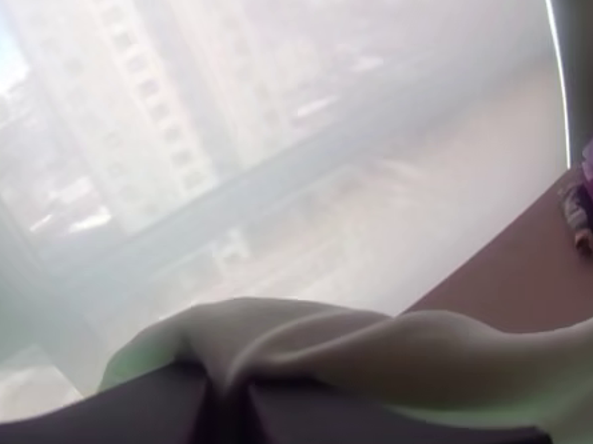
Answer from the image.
Question: What's the camera's distance to the surface at x=250, y=202? Report lengths in cm. Number only.
Answer: 75.9

Question: Estimate the distance from the camera to the surface at x=40, y=135. Report lengths in cm. Number only.
Answer: 56.1

Question: What's the distance from my viewpoint to the surface at x=23, y=131? Report lengths in cm. Number only.
Answer: 54.7

